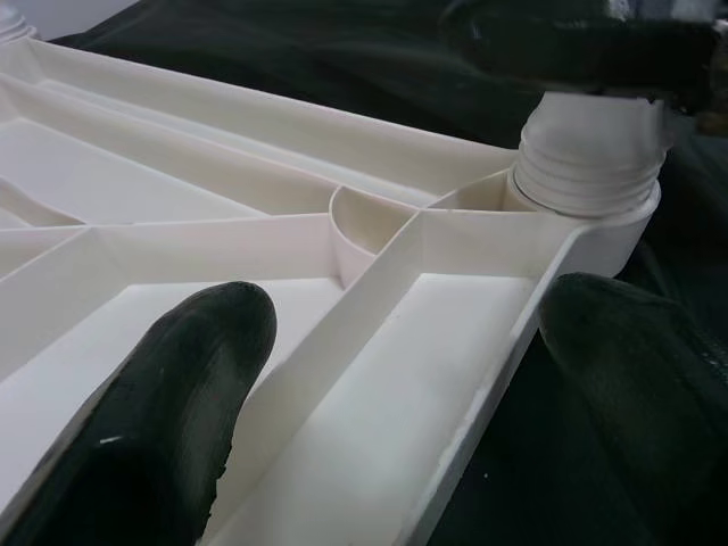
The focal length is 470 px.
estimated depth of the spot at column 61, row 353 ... 17.9 cm
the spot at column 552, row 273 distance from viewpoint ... 14.1 cm
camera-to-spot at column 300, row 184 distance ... 21.3 cm
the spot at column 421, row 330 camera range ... 16.0 cm
